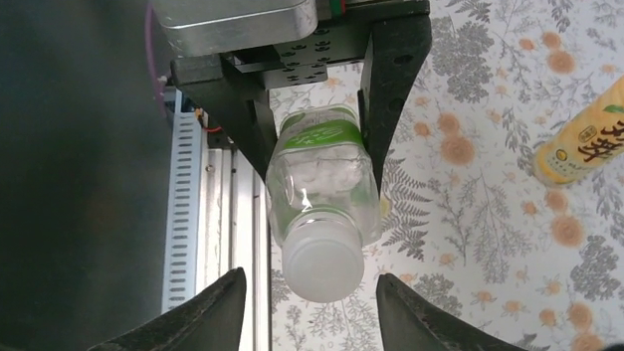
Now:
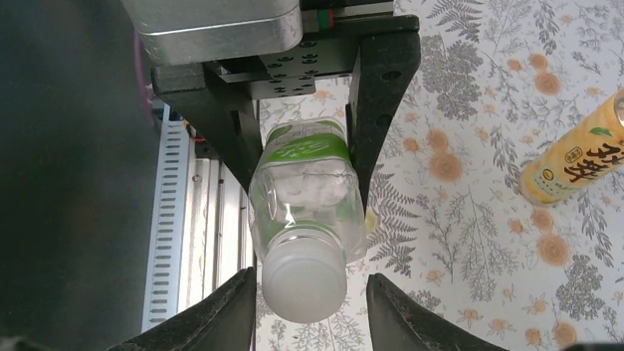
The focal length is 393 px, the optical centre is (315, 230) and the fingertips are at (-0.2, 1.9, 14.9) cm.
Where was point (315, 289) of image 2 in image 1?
[334, 269]
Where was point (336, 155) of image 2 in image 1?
[350, 140]
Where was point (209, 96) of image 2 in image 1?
[226, 87]
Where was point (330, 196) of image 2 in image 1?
[345, 181]
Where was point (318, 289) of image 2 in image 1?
[337, 269]
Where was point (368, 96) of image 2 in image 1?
[380, 81]
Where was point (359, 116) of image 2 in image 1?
[372, 101]
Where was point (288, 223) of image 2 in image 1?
[305, 207]
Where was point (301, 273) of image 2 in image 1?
[317, 251]
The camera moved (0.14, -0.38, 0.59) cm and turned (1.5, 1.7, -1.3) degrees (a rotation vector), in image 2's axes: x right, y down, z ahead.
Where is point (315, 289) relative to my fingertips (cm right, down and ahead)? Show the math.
Same point in image 1: (334, 269)
Lens distortion: small
Without the rotation = (334, 269) rotated by (-1.5, -1.7, 1.3) degrees = (321, 280)
Parallax in y = 280 - 289 = -9 px, too small to triangulate
Depth by eye ≈ 14.6 cm
Right of the camera = (x - centre x) × depth / focal length = (315 - 315) × 14.6 / 393 = 0.0 cm
Down from the camera = (y - centre y) × depth / focal length = (289 - 230) × 14.6 / 393 = 2.2 cm
From the fingertips = (right, down, depth) - fingertips = (0.0, 2.2, 14.6) - (-0.2, 1.9, 14.9) = (0.2, 0.3, -0.3) cm
Would the fingertips close on that exact spot? yes
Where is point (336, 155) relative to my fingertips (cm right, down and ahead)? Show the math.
Same point in image 1: (350, 140)
Lens distortion: small
Without the rotation = (350, 140) rotated by (-1.5, -1.7, 1.3) degrees = (340, 152)
Parallax in x = 340 - 336 = 4 px, too small to triangulate
Depth by eye ≈ 19.3 cm
Right of the camera = (x - centre x) × depth / focal length = (336 - 315) × 19.3 / 393 = 1.0 cm
Down from the camera = (y - centre y) × depth / focal length = (155 - 230) × 19.3 / 393 = -3.7 cm
From the fingertips = (right, down, depth) - fingertips = (1.0, -3.7, 19.3) - (-0.2, 1.9, 14.9) = (1.2, -5.6, 4.4) cm
Would the fingertips close on that exact spot? no
